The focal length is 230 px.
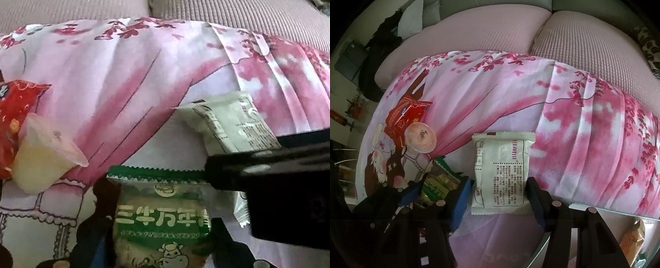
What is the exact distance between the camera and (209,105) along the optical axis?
146 mm

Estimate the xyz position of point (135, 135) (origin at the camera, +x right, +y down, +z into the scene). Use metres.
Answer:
(-0.019, 0.001, 0.152)

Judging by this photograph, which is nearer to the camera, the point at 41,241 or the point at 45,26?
the point at 41,241

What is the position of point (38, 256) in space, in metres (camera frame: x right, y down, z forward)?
(-0.072, 0.067, 0.100)

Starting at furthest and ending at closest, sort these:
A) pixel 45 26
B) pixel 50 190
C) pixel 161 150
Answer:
1. pixel 45 26
2. pixel 161 150
3. pixel 50 190

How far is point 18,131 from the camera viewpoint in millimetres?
112

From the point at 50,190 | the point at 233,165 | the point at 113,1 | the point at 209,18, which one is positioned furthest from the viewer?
the point at 113,1

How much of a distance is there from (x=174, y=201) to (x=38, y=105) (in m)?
0.12

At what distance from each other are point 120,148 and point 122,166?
19 mm

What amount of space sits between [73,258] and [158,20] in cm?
26.2

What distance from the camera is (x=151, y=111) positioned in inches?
6.42

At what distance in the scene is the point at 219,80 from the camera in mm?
188

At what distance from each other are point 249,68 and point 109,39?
0.460 ft

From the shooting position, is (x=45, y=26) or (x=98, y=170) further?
(x=45, y=26)

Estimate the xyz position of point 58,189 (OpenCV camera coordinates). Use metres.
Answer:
(-0.065, 0.033, 0.125)

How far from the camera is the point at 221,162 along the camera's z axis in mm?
111

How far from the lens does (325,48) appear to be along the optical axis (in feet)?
0.96

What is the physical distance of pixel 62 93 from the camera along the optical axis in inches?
6.47

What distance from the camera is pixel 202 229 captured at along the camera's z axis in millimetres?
100

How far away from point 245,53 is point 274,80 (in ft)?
0.15

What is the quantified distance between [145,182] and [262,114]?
11.3 centimetres

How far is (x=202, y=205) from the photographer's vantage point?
0.363 feet

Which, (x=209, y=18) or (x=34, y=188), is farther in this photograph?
(x=209, y=18)
